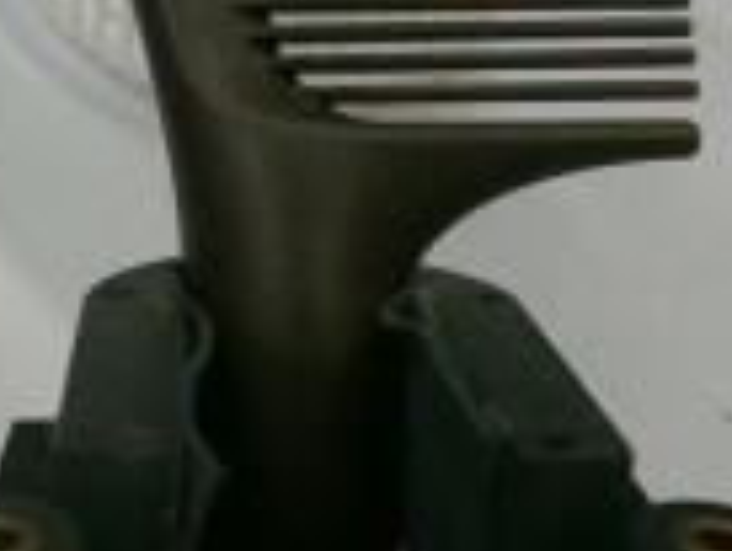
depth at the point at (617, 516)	2.6 in.
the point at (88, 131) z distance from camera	9.2 in.
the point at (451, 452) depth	2.8 in.
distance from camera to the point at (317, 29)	3.1 in.
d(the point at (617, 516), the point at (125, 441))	1.1 in.
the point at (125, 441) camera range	2.5 in.
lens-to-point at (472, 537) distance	2.7 in.
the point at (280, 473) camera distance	3.0 in.
